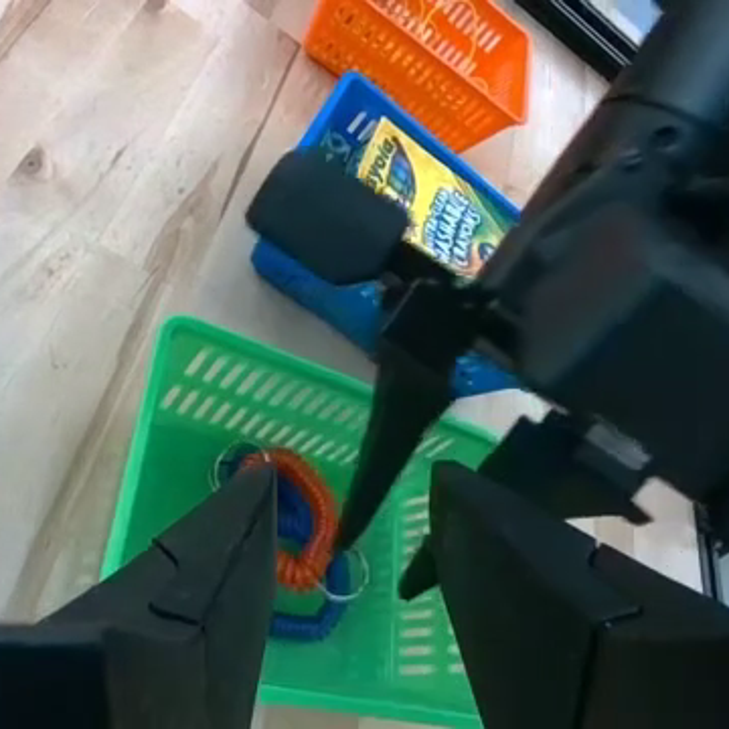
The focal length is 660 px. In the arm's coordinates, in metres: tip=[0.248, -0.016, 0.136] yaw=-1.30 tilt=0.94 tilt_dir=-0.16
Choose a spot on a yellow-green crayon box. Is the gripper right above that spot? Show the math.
Yellow-green crayon box: at (434, 201)
Spot straight below the gripper: (111, 597)
Offset right in the picture: about 0.123 m
Offset up in the picture: about 0.193 m
Picture right, in the arm's axes = (cos(yaw), sin(yaw)) = (cos(-1.30), sin(-1.30)) = (0.267, -0.964)
Picture up, in the arm's axes = (-sin(yaw), cos(yaw)) = (0.964, 0.267)
Move = offset right * picture right + offset up * picture up = 0.123 * (0.267, -0.964) + 0.193 * (0.964, 0.267) = (0.219, -0.067) m
Target = tip + move = (0.248, -0.016) + (0.219, -0.067) = (0.467, -0.083) m
Distance to move = sqrt(0.219^2 + (-0.067)^2) = 0.229 m
Lined up (within 0.02 m)? 0.229 >= 0.02, so no
